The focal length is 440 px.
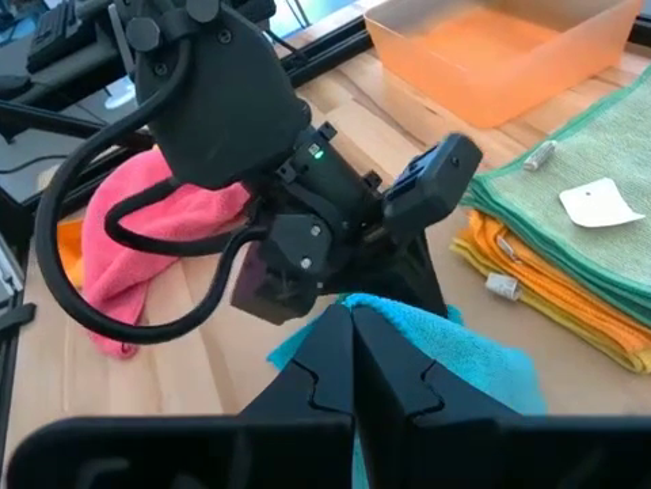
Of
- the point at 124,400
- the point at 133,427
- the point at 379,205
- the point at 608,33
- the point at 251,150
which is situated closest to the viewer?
the point at 133,427

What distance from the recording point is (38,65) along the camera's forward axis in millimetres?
880

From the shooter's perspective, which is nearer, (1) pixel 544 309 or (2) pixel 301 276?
(2) pixel 301 276

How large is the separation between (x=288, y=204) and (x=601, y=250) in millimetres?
198

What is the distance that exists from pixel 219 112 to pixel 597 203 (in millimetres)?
258

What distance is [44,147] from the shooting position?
2.292ft

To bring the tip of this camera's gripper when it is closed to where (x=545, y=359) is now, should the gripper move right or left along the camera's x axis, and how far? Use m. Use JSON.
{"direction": "right", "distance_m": 0.134}

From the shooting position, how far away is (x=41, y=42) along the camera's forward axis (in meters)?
0.907

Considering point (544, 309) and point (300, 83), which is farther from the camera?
point (300, 83)

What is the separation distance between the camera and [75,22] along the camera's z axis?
91.0cm

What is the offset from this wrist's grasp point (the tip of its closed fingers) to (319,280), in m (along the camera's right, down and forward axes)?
(-0.011, -0.001, 0.114)

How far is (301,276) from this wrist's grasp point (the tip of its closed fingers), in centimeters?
11.0

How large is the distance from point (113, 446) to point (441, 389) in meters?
0.047

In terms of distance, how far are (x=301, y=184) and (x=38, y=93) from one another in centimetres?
84.4

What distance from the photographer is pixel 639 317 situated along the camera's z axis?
249mm

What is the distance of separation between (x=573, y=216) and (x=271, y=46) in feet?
0.762

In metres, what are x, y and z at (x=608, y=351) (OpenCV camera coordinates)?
(0.172, 0.065, 0.270)

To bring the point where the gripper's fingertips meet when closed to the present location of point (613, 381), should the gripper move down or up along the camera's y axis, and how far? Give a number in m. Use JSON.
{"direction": "down", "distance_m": 0.062}

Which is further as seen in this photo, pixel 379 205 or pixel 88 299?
pixel 88 299

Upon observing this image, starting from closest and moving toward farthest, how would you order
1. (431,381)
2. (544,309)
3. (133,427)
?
(133,427), (431,381), (544,309)

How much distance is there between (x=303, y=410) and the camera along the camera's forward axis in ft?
0.191

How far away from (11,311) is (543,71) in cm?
61.1

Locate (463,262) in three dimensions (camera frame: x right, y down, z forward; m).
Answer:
(0.109, 0.015, 0.354)

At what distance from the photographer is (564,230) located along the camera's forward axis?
0.296 metres

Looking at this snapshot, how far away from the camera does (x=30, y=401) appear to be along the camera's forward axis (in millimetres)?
398

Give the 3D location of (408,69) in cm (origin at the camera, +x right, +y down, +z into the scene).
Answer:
(9.8, -20.6, 52.4)

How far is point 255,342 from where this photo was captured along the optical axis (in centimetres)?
36.4
